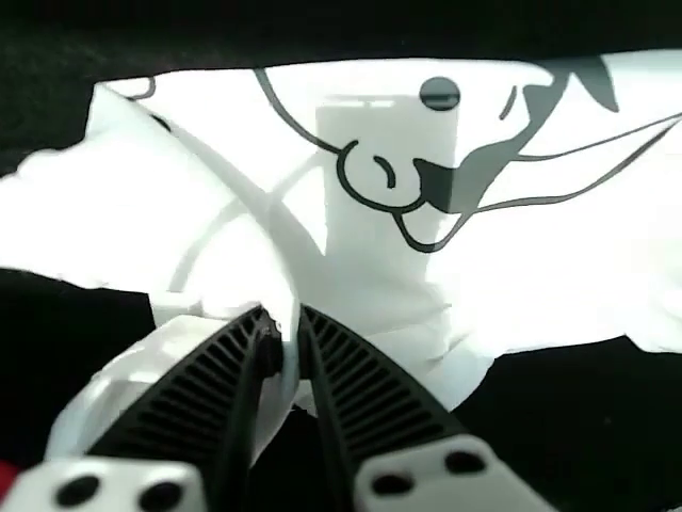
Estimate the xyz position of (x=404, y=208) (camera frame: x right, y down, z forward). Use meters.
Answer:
(0.022, -0.012, 0.146)

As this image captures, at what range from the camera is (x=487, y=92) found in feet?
0.423

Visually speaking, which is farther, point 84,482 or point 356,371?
point 356,371

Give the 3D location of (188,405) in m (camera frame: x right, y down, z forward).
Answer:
(-0.027, 0.030, 0.094)

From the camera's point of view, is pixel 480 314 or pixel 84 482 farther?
pixel 480 314

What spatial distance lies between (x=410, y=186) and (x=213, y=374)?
7.7cm

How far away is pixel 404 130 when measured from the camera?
133mm

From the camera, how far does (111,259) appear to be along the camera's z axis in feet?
0.478

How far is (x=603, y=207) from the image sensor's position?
14.7cm

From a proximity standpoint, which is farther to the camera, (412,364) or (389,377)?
(412,364)

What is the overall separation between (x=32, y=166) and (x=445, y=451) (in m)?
0.127

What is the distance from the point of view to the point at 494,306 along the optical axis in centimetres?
16.3

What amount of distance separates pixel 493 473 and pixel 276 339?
67 mm

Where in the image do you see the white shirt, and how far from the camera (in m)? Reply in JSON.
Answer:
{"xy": [353, 212], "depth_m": 0.146}

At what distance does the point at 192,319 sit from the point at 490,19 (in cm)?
11.7

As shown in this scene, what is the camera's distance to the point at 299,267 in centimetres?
15.2

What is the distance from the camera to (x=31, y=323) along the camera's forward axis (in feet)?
0.556

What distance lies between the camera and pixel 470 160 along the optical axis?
0.139m
